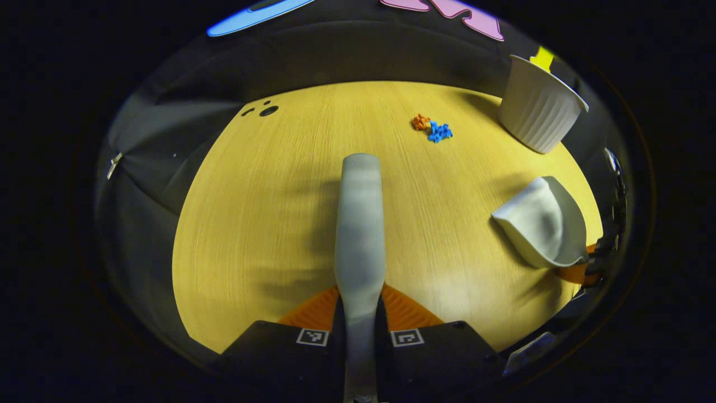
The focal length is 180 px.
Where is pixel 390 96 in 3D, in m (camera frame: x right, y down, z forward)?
(0.078, -0.302, 0.356)

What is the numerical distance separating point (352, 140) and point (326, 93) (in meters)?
0.244

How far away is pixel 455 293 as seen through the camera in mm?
162

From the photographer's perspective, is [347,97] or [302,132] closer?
[302,132]

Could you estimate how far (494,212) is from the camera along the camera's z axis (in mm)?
204

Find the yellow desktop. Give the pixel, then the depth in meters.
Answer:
(268, 212), 0.226 meters

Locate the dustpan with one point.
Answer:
(540,221)

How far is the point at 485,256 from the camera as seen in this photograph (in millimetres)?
178

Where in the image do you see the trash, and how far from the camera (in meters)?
[436,129], 0.273 meters

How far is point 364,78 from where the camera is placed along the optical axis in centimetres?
38.9

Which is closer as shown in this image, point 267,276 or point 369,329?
point 369,329

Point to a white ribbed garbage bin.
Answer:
(538, 106)

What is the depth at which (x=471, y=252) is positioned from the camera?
183mm

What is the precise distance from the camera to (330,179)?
0.246m

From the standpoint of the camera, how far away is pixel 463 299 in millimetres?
156

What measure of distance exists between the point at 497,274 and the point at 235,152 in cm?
51.5

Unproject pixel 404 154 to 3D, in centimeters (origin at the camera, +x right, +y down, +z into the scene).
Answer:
(7.1, -9.0, 26.1)

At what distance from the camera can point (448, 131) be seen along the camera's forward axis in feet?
0.913

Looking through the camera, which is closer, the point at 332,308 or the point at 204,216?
the point at 332,308

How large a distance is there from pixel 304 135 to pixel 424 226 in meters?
0.269

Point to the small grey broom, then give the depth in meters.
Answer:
[359,224], 0.122 meters

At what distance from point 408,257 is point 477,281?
3.97 inches
